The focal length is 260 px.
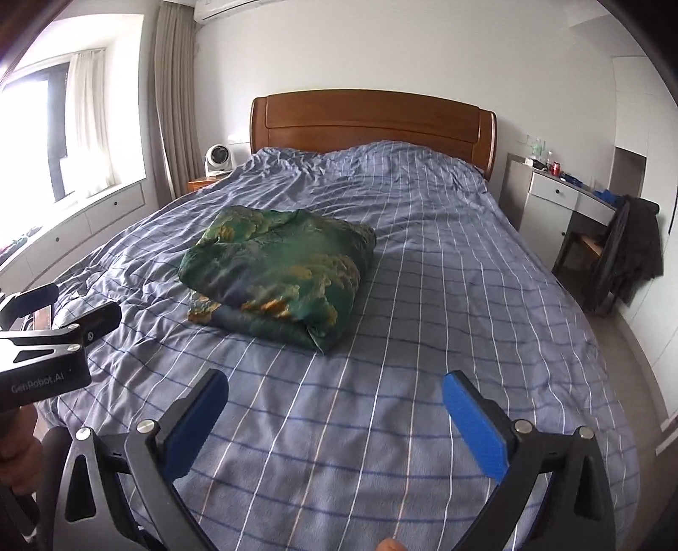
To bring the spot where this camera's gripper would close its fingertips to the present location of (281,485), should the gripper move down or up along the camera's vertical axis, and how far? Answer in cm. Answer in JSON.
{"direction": "down", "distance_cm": 15.8}

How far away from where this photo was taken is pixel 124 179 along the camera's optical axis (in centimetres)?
181.1

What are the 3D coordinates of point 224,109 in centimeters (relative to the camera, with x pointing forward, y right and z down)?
(181.5, -102.4, -170.8)

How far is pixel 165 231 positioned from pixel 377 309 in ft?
2.547

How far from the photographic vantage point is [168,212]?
92.8cm

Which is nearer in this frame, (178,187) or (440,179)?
(440,179)

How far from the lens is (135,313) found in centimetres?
42.6

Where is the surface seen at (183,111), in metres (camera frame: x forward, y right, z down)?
(1.673, -1.403, -1.690)

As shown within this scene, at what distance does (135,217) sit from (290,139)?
1498 millimetres

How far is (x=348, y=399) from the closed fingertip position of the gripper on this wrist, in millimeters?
185

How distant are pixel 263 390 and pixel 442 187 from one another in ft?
4.662

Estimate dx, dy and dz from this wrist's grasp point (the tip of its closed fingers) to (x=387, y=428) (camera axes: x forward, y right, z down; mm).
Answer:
(127, 57, 113)

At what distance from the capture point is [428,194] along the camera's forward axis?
1.229 m

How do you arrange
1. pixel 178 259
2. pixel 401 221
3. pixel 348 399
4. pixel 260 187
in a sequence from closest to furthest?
pixel 348 399 → pixel 178 259 → pixel 401 221 → pixel 260 187

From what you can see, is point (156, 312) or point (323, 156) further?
point (323, 156)

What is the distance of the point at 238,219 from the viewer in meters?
0.471

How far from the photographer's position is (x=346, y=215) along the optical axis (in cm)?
89.2

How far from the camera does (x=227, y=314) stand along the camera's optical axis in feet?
1.251

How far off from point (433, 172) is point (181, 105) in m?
2.262

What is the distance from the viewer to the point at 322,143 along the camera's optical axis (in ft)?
5.643

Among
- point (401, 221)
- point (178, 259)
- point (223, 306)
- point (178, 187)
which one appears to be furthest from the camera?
point (178, 187)

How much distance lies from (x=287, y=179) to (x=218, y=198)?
1.581 feet

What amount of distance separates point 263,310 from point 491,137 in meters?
1.991

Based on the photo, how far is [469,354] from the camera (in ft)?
1.152

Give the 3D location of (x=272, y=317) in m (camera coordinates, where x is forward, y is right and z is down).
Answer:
(0.375, -0.091, 0.036)

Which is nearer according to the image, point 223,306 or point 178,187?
point 223,306

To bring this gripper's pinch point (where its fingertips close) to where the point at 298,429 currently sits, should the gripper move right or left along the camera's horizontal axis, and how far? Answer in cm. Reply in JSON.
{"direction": "left", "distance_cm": 4.0}
